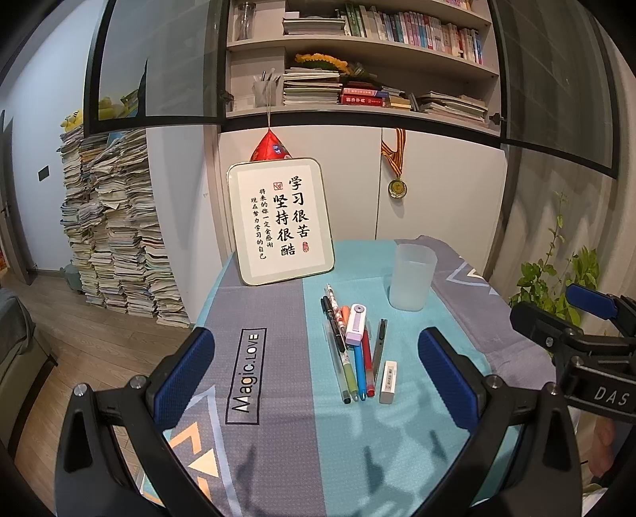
Operator: Is this statement true or false: the framed calligraphy board @ (x=280, y=224) is larger than the frosted empty cup in real life?
Robot: True.
Operator: Trimming the image from the top edge downward, which of the white eraser or the frosted empty cup stays visible longer?
Robot: The white eraser.
Operator: With a close-up lens at one fixed working distance, which of the framed calligraphy board @ (x=280, y=224) or the frosted empty cup would take more scanning to image completely?
Robot: The framed calligraphy board.
